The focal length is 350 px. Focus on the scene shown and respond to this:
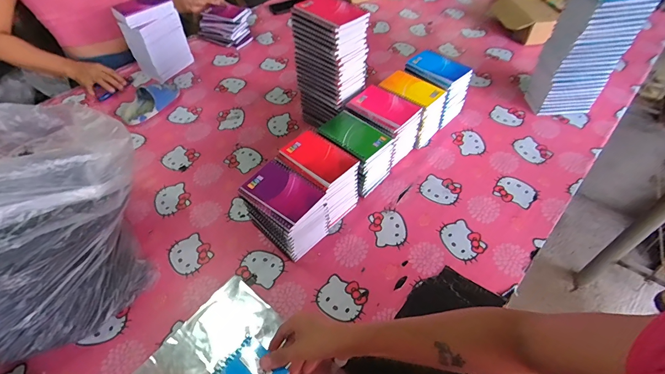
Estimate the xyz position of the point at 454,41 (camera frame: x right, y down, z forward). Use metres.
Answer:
(0.426, -0.511, 1.230)

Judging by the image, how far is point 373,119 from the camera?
74.0cm

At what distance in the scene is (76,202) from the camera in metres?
0.521

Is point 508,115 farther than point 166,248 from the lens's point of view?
Yes

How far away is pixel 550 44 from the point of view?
862 mm

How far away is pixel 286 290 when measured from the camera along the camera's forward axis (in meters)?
0.628

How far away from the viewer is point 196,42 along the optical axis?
46.96 inches

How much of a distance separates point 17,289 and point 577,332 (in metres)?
0.711

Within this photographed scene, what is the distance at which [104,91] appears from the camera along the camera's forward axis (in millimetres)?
1020

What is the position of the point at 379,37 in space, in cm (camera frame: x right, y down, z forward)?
(15.8, -50.9, 119.2)

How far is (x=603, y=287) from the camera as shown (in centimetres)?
172.2

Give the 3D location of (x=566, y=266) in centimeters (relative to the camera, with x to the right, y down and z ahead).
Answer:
(117.3, 39.7, 176.2)

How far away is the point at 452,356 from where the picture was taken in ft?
1.439

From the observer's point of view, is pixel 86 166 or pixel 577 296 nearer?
pixel 86 166

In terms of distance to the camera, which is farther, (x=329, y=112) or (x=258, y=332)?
(x=329, y=112)

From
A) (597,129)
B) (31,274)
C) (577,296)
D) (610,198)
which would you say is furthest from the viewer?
(610,198)

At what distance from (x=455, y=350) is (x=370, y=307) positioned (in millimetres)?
191

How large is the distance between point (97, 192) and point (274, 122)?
0.462m

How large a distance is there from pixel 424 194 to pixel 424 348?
1.255 ft

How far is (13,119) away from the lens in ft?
2.178

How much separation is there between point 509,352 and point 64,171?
660 millimetres

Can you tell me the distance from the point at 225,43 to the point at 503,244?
1036 mm

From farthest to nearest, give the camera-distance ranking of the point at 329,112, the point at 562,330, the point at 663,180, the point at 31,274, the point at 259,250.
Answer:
the point at 663,180, the point at 329,112, the point at 259,250, the point at 31,274, the point at 562,330
